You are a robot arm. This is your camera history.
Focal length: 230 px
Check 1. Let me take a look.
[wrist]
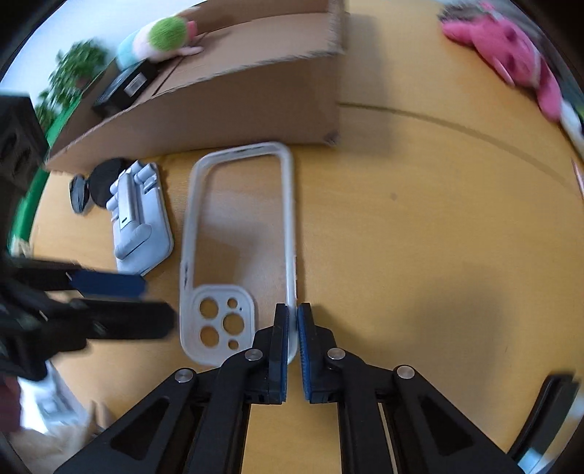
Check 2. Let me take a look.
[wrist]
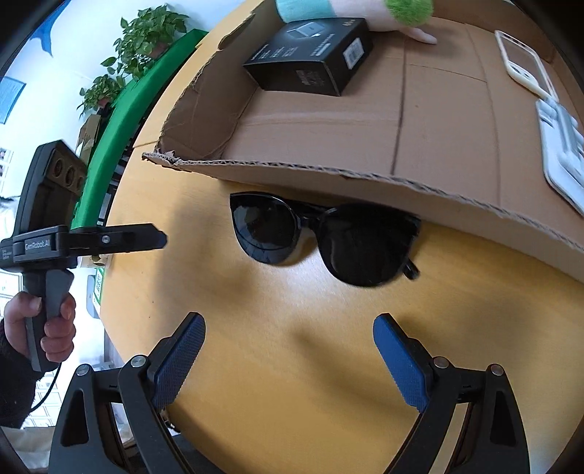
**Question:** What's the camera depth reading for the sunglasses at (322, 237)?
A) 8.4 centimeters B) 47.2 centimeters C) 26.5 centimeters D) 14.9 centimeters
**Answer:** D

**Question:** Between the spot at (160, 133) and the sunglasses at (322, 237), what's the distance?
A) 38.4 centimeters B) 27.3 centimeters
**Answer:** A

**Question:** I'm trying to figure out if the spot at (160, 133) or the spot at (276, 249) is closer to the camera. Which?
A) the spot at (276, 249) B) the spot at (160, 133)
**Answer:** A

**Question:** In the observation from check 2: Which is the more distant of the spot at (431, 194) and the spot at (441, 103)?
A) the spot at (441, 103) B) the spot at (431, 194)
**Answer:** A

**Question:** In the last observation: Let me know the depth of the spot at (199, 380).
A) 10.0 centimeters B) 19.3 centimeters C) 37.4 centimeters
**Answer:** B

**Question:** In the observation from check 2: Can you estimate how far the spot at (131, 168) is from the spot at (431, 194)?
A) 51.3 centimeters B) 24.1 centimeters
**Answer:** A

